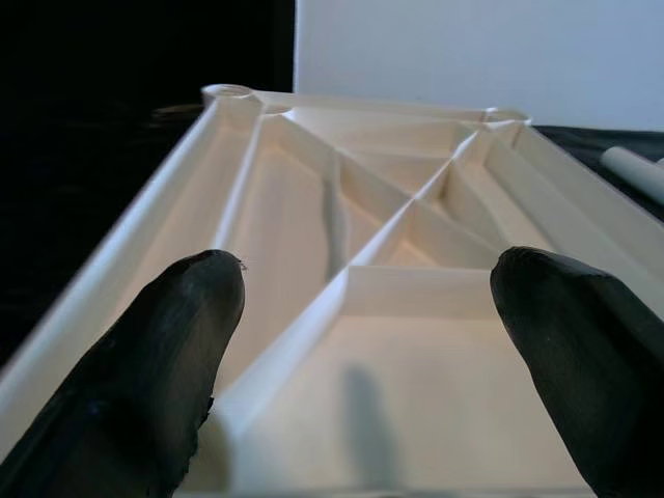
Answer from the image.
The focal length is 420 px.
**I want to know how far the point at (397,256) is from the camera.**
around 24cm

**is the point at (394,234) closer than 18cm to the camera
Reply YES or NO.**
NO

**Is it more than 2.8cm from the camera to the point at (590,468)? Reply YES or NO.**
YES

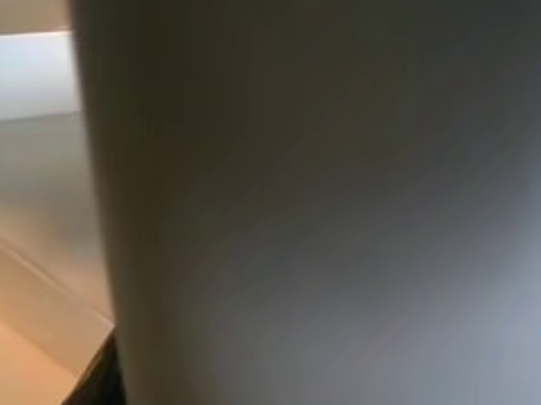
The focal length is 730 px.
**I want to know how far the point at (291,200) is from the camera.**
around 5cm

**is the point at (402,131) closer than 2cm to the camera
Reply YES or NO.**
NO

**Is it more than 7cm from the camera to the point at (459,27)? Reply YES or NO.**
NO

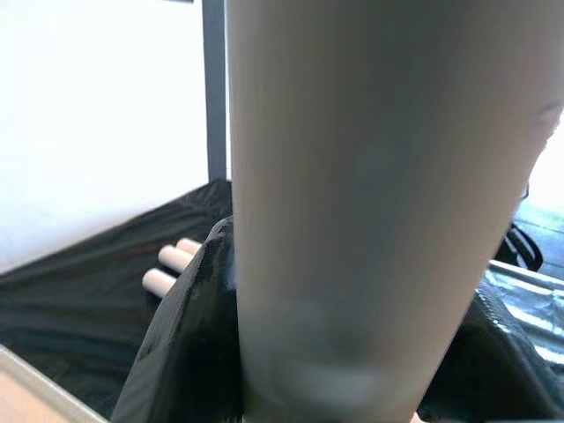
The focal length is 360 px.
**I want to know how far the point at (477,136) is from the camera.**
around 5cm

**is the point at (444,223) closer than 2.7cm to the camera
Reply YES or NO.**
NO

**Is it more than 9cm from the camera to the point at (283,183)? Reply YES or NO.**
NO

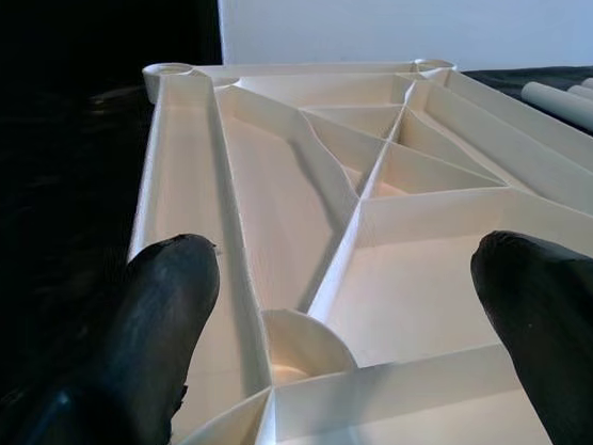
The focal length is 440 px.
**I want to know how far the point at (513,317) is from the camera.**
around 8cm

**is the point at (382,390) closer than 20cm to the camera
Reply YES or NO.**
YES

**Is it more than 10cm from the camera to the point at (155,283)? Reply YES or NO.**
NO

